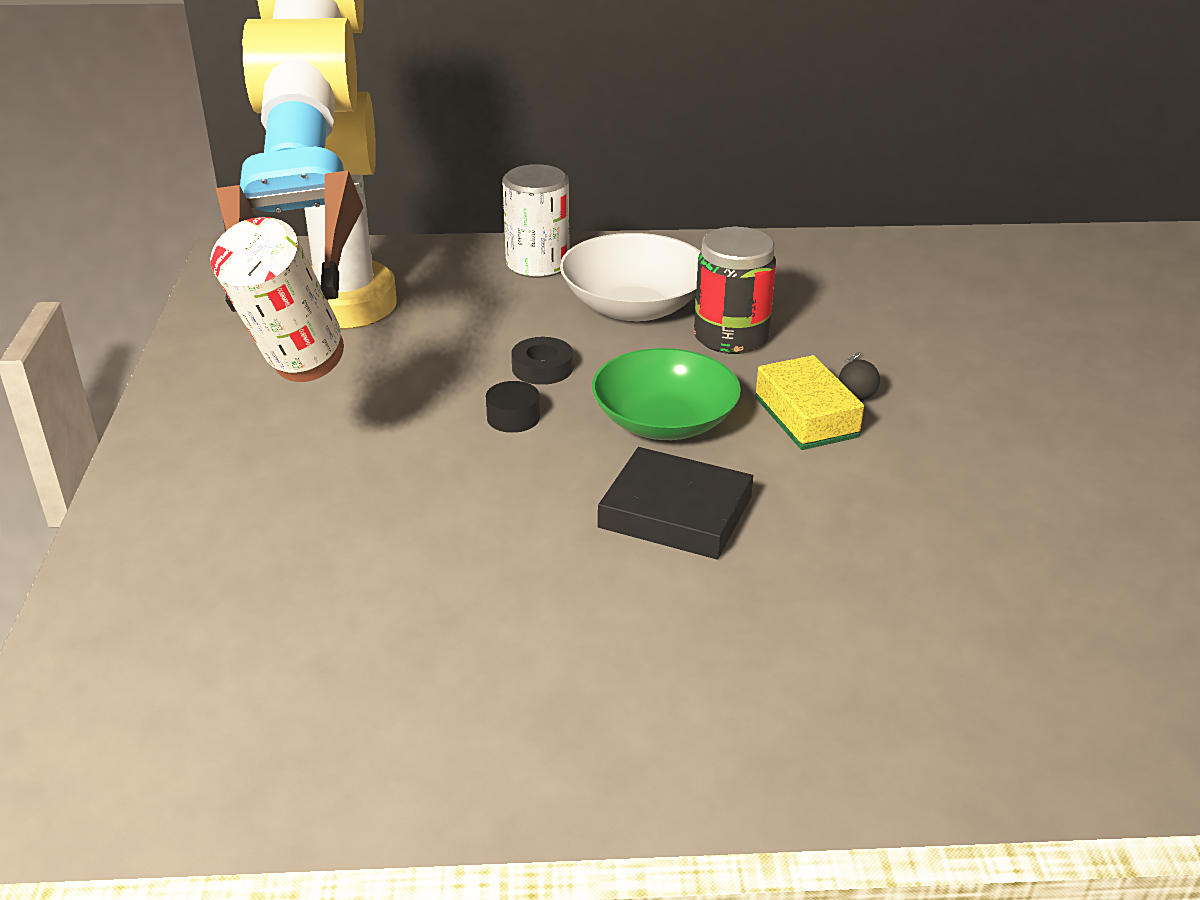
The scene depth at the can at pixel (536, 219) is 4.6 ft.
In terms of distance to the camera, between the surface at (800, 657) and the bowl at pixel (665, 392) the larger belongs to the bowl at pixel (665, 392).
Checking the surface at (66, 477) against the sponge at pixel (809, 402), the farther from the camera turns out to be the surface at (66, 477).
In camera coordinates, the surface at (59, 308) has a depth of 8.0 ft.
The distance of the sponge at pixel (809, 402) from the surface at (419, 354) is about 1.3 ft.
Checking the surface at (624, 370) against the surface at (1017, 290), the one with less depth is the surface at (624, 370).
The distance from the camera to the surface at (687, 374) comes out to 4.0 ft.
